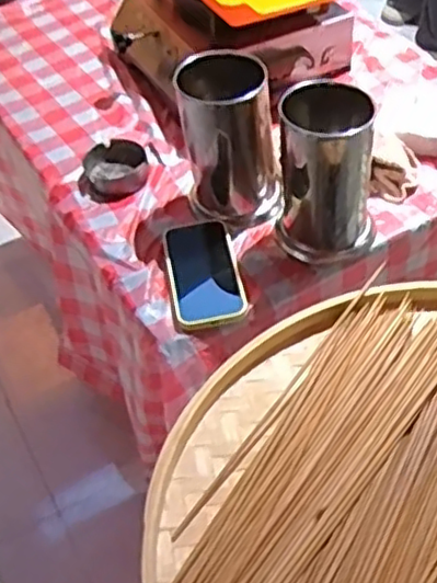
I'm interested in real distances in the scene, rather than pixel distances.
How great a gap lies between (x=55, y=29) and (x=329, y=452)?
0.920m

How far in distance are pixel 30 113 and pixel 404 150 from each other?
1.769 feet

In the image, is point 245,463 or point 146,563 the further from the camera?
point 245,463

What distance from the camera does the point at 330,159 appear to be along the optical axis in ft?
2.508

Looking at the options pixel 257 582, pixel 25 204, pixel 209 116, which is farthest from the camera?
pixel 25 204

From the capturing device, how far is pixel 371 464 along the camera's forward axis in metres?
0.562

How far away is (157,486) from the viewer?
57.5 centimetres

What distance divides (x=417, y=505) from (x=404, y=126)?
0.554 metres

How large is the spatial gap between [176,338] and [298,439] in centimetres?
22.1

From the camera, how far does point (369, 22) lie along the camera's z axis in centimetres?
117.5

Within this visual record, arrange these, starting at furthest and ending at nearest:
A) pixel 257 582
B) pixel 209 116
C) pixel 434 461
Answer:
pixel 209 116, pixel 434 461, pixel 257 582

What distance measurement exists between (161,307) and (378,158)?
1.041ft

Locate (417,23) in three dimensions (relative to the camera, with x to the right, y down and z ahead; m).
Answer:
(0.585, -0.767, 2.120)

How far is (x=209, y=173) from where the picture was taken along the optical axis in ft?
2.914

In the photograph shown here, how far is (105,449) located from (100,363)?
0.865 ft

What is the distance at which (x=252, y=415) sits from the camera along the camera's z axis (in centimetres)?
64.5

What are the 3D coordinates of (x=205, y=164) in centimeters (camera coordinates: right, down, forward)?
(-1.1, -14.6, 88.2)

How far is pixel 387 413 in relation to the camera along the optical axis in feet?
1.942

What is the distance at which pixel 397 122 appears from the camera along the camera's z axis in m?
0.938

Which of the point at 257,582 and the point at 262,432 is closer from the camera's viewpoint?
the point at 257,582

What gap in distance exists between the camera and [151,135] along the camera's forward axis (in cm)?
100.8

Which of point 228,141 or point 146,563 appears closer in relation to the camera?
point 146,563

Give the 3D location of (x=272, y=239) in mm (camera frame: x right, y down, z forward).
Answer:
(67, -60, 867)
